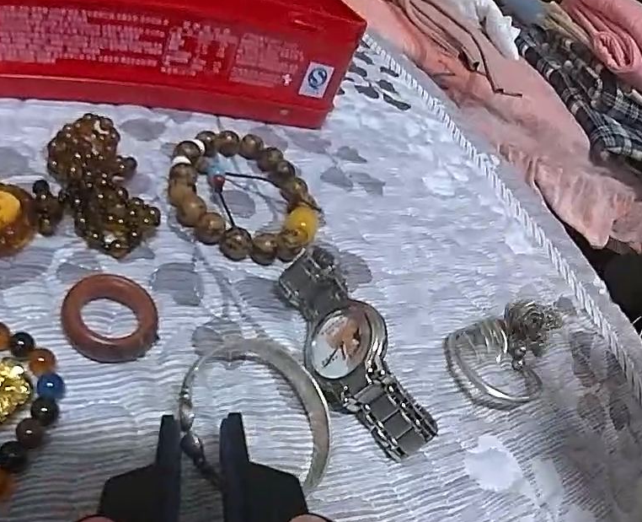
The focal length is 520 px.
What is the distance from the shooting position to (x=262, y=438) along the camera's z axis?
0.469 ft

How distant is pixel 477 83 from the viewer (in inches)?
35.81

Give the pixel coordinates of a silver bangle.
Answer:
[288, 373]

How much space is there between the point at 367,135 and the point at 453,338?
15.4cm

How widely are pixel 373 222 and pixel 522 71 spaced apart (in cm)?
103.6

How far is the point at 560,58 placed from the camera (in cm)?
114.2

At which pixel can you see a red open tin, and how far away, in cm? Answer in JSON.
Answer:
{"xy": [115, 18], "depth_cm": 20.3}

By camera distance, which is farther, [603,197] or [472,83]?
[603,197]

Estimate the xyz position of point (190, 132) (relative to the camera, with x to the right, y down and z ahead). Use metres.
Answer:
(-0.062, -0.063, 0.243)

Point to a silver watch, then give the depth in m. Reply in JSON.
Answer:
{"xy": [355, 364], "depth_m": 0.160}

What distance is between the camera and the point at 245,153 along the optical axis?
242mm

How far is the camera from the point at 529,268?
0.946 ft

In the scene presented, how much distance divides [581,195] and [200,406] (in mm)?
1160

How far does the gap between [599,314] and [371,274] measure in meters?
0.174

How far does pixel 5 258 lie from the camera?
145 mm

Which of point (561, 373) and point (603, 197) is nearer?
point (561, 373)

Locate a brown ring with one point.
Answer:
(109, 320)

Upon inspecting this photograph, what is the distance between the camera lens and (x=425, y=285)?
0.230 metres

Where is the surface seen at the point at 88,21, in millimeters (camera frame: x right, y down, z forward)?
(-98, -111, 198)

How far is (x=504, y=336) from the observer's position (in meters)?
0.229

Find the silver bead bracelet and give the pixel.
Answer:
(503, 356)
